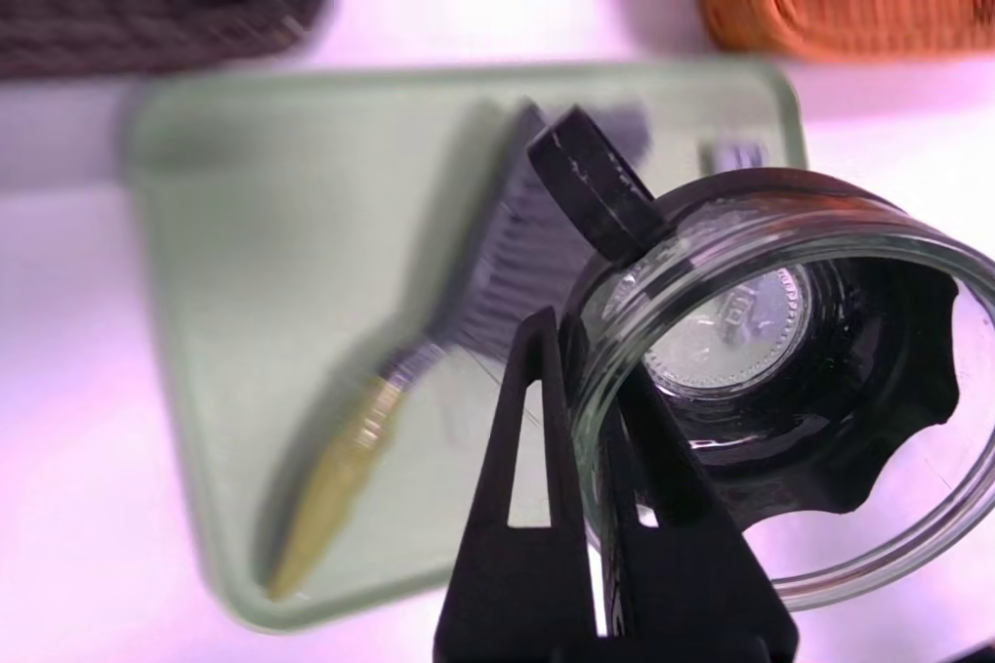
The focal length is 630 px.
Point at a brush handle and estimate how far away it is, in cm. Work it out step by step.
Pixel: (350, 457)
Endpoints: (271, 597), (393, 378)
Span in the image = sqrt((393 - 271)^2 + (597 - 378)^2) = 251 px
True span ≈ 11.5 cm
Depth = focal length * true span / span in the image = 630 * 11.5 / 251 = 28.9 cm
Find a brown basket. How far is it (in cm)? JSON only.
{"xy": [831, 30], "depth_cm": 32.7}
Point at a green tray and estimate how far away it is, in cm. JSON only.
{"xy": [307, 174], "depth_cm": 31.9}
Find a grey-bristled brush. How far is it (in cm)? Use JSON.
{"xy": [527, 252], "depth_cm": 31.0}
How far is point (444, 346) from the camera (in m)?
0.308
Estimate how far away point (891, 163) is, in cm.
44.4
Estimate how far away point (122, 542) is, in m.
0.291
